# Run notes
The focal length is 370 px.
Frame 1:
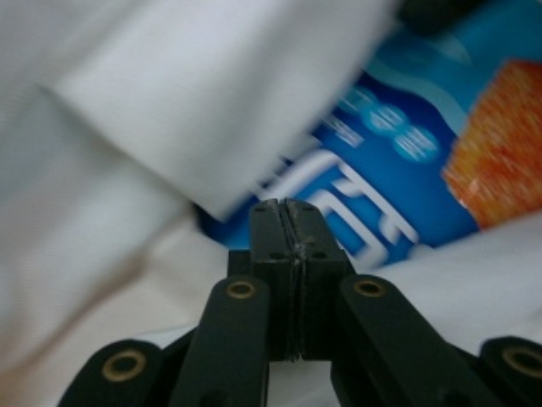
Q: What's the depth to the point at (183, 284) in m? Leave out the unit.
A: 0.120
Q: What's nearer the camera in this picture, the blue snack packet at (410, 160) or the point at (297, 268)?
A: point at (297, 268)
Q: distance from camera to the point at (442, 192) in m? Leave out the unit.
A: 0.141
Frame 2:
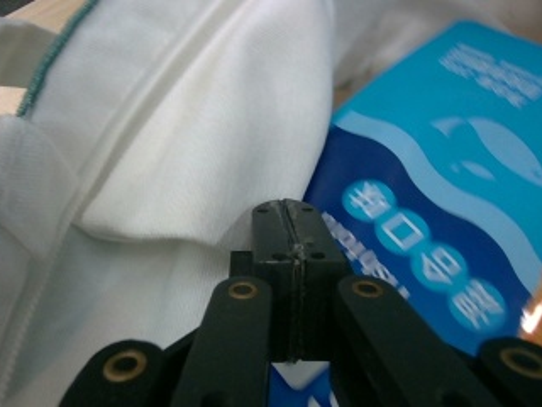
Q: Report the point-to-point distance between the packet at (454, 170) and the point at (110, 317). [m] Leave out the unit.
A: 0.151
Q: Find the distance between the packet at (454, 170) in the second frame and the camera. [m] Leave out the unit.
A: 0.131
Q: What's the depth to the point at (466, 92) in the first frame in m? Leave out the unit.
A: 0.153
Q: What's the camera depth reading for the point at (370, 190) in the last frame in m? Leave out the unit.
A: 0.131
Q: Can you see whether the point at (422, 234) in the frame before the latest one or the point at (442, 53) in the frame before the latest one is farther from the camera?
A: point at (442, 53) in the frame before the latest one
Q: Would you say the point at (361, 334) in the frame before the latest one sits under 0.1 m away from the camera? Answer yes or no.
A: Yes.
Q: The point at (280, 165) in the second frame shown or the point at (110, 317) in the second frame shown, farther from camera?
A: point at (110, 317) in the second frame shown
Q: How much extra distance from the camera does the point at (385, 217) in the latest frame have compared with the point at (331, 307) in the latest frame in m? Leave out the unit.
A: 0.048
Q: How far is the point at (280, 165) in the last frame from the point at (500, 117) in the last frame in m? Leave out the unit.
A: 0.082
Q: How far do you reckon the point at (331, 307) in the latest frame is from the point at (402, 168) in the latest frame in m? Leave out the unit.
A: 0.072
